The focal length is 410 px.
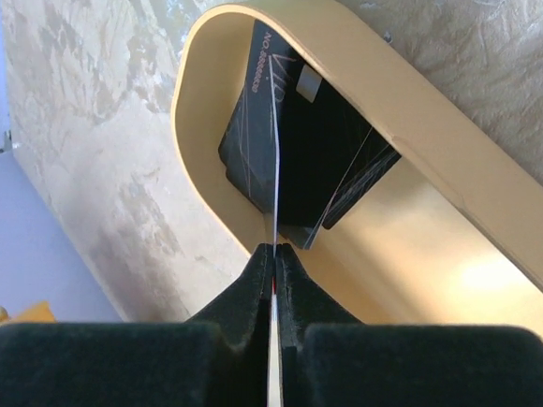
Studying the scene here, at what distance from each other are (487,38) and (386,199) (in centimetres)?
7.0

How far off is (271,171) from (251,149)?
1.4 cm

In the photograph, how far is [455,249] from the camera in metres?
0.156

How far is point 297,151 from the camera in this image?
15.7cm

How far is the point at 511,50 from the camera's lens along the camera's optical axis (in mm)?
117

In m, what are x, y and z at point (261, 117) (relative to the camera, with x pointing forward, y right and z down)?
(0.162, -0.004, -0.034)

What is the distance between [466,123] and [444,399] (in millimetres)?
112

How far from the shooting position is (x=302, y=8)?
0.127m

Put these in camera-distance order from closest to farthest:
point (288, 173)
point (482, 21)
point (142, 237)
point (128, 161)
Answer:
point (482, 21), point (288, 173), point (128, 161), point (142, 237)

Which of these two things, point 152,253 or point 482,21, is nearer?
point 482,21

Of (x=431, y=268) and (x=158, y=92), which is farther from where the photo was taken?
(x=158, y=92)

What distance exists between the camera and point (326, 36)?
12.1cm

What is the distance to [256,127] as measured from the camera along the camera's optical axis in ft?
0.546

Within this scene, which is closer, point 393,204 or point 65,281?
point 393,204

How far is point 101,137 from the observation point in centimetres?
36.7

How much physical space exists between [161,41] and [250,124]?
0.107m

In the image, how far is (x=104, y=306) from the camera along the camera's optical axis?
0.713m

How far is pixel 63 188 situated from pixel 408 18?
1.707 ft

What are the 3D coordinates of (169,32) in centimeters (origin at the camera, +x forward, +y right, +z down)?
(22.7, -5.6, -9.5)

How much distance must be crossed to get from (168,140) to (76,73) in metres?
0.128

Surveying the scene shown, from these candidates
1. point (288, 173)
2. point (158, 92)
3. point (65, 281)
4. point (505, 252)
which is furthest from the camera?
point (65, 281)

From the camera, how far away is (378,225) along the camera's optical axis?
177 mm

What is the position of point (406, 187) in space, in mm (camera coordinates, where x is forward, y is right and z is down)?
(159, 53, -6)
